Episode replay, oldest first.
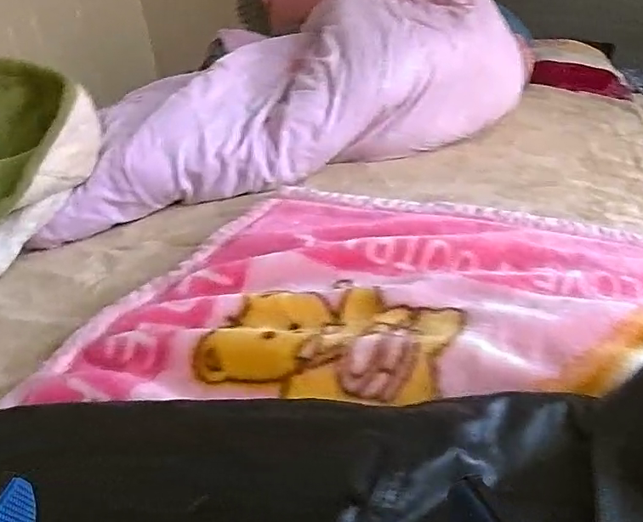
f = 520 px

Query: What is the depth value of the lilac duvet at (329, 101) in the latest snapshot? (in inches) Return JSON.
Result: {"estimate_in": 30.5}
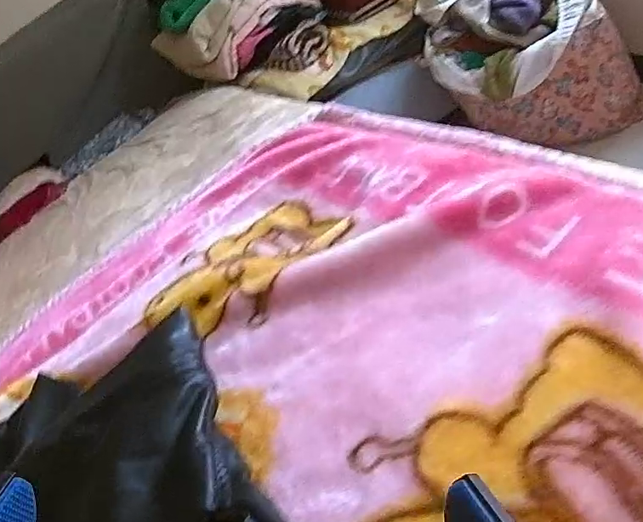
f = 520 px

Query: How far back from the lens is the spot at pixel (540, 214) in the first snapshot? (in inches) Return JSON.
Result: {"estimate_in": 25.0}
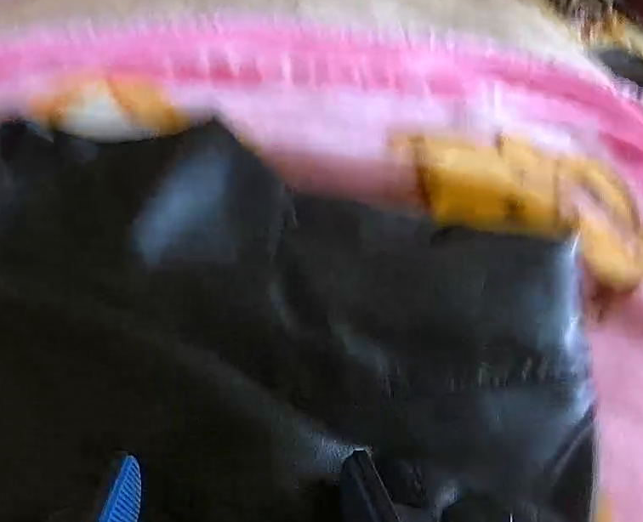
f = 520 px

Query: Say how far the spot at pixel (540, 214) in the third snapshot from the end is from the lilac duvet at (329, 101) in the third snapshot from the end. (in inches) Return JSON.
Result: {"estimate_in": 13.8}
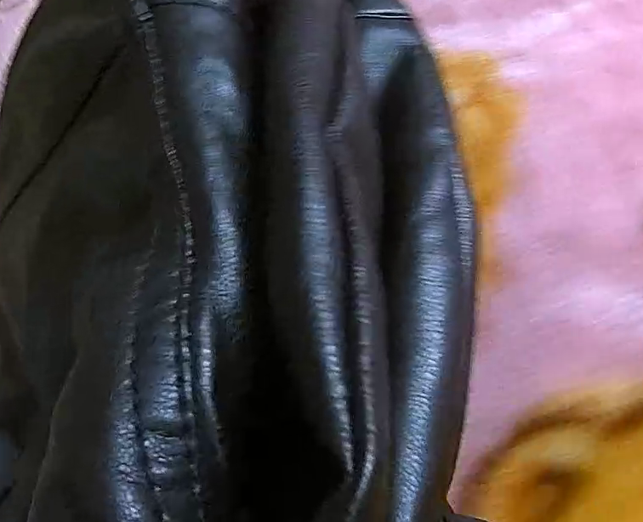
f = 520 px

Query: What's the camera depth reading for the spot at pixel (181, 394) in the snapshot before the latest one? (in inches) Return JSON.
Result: {"estimate_in": 5.3}
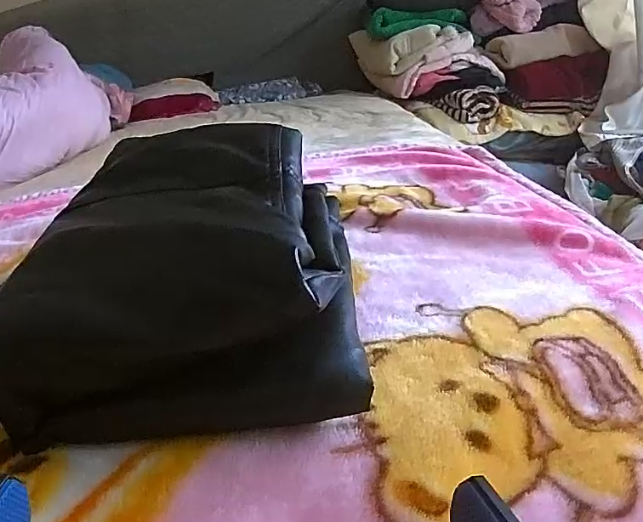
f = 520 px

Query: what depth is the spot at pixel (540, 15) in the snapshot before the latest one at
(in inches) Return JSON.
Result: {"estimate_in": 6.9}
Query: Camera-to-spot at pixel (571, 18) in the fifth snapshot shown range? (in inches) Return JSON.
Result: {"estimate_in": 64.1}
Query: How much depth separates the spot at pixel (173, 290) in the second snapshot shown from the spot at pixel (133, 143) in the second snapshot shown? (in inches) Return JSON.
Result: {"estimate_in": 38.3}
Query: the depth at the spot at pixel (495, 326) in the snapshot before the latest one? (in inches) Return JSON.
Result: {"estimate_in": 5.3}
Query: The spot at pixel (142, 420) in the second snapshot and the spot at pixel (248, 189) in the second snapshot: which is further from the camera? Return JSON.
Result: {"estimate": "spot at pixel (248, 189) in the second snapshot"}
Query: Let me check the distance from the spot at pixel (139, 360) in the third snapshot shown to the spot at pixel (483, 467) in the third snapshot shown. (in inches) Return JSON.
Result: {"estimate_in": 4.1}
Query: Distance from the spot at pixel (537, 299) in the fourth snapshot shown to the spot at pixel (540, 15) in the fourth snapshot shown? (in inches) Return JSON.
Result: {"estimate_in": 4.7}
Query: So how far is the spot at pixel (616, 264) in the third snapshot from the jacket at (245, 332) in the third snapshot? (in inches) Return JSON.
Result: {"estimate_in": 8.4}
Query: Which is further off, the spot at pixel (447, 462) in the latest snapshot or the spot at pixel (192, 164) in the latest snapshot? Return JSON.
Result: {"estimate": "spot at pixel (192, 164) in the latest snapshot"}
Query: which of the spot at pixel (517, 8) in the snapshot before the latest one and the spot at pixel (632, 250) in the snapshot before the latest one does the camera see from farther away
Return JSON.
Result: {"estimate": "spot at pixel (517, 8) in the snapshot before the latest one"}
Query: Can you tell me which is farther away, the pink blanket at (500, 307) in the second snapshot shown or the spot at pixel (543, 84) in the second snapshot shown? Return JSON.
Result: {"estimate": "spot at pixel (543, 84) in the second snapshot shown"}
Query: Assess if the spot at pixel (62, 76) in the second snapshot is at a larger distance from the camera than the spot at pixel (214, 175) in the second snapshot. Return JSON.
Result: {"estimate": true}
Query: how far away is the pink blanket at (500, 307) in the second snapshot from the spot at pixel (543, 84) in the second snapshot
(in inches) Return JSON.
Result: {"estimate_in": 44.4}
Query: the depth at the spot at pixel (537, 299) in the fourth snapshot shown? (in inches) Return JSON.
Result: {"estimate_in": 5.1}
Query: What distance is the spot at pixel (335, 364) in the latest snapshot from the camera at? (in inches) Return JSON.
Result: {"estimate_in": 9.8}
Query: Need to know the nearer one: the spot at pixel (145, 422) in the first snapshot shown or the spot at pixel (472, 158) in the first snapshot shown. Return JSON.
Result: {"estimate": "spot at pixel (145, 422) in the first snapshot shown"}
